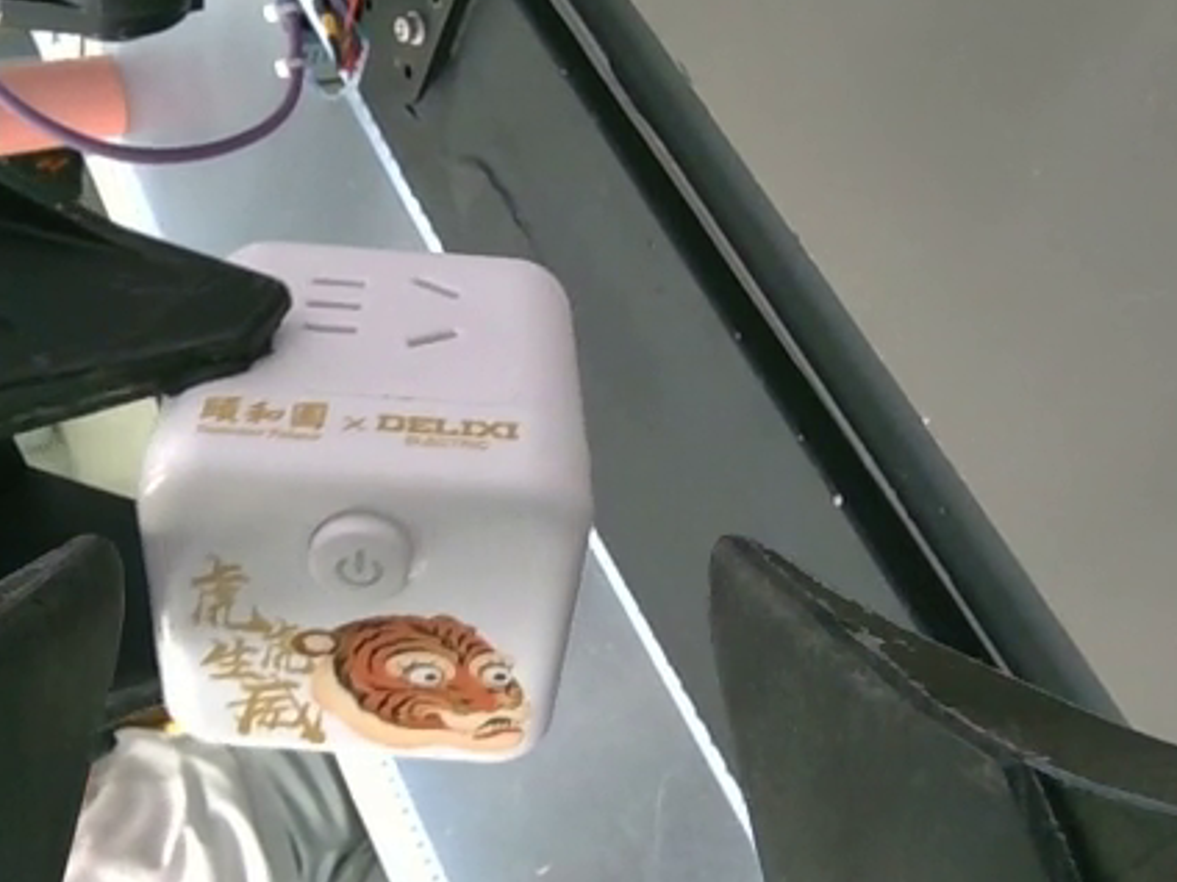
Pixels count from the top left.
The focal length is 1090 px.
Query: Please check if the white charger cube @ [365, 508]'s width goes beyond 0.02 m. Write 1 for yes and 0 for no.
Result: 1
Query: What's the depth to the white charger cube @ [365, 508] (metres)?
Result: around 0.130 m
